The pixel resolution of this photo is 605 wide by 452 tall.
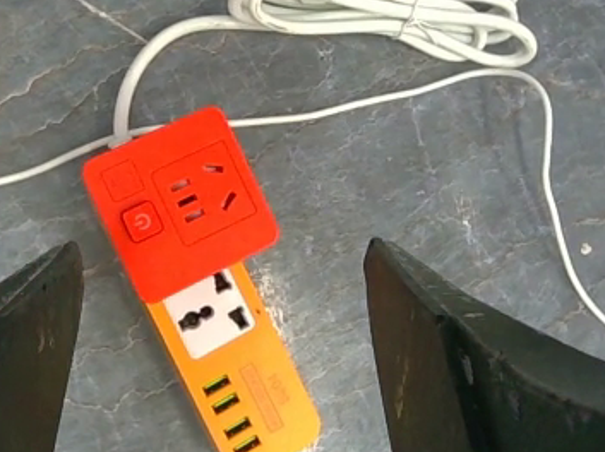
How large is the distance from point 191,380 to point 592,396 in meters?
0.252

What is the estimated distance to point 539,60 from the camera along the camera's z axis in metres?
0.419

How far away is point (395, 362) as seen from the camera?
0.423ft

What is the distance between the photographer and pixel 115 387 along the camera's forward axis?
325 millimetres

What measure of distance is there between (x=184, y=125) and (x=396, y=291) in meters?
0.147

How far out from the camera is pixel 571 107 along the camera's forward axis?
1.395 feet

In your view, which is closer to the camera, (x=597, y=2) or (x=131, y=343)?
(x=131, y=343)

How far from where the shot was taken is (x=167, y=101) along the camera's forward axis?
0.341 meters

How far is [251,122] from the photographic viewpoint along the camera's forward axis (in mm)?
354

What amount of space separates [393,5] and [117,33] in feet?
0.474

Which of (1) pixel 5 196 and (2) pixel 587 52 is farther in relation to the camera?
(2) pixel 587 52

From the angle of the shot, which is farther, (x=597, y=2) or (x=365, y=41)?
(x=597, y=2)

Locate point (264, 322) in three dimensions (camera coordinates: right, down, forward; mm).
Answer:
(-18, 45, 320)

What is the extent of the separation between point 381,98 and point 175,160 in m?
0.167

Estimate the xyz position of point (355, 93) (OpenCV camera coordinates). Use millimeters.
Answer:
(29, -75, 377)

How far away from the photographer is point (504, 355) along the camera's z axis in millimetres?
90

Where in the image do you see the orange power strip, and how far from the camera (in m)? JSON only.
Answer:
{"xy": [261, 389], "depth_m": 0.317}

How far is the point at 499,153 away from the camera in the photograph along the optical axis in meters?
0.405
